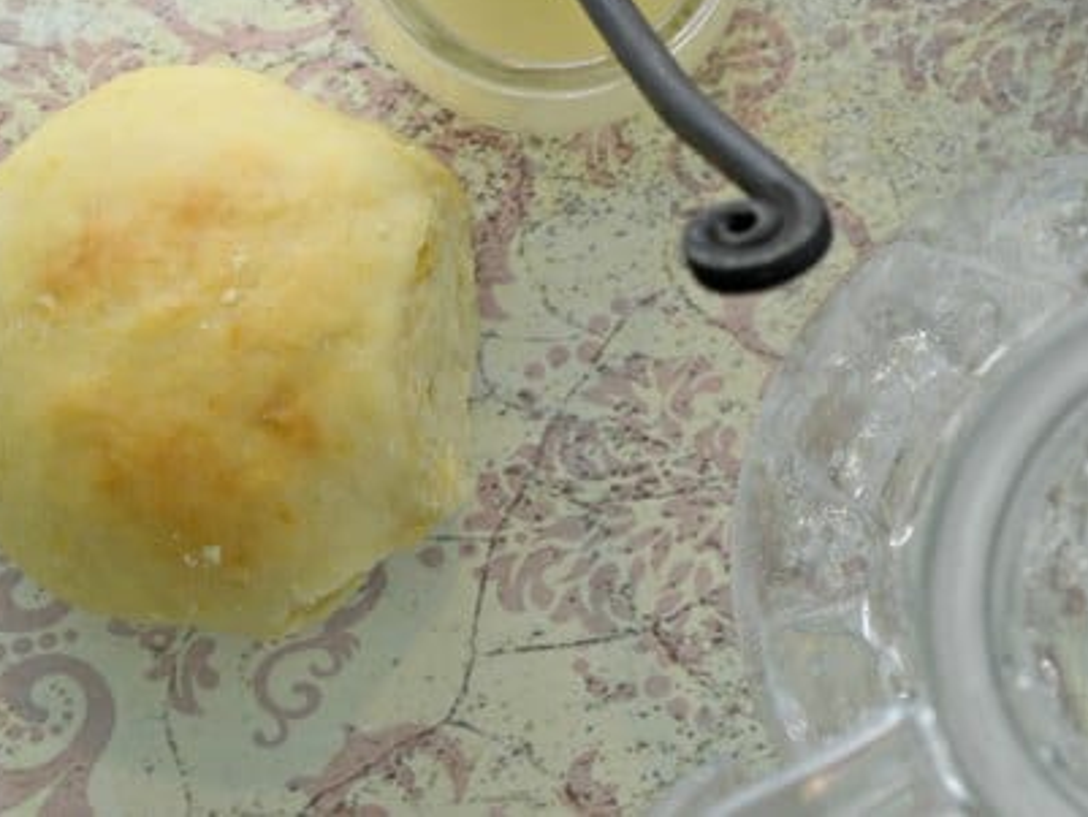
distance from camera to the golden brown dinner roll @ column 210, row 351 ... 45 cm
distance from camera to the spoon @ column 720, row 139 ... 44 cm
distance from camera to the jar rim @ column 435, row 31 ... 48 cm
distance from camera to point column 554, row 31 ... 48 cm
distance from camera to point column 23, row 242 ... 46 cm
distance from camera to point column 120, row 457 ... 45 cm
